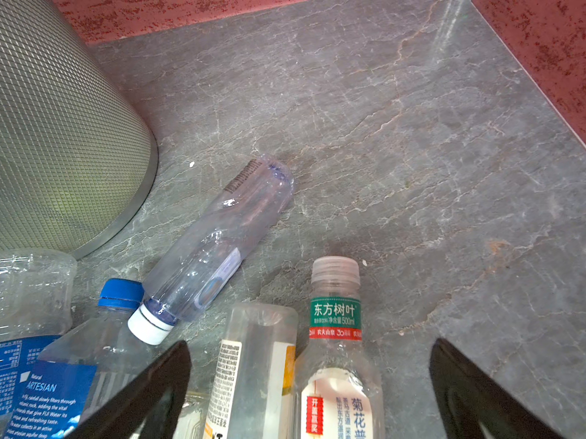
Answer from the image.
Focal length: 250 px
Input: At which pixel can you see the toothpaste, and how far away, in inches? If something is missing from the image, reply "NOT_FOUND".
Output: NOT_FOUND
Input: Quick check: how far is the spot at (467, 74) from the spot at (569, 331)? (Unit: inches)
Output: I get 11.6 in.
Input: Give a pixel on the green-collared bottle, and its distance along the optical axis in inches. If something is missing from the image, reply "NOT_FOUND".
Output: (336, 316), 7.2 in
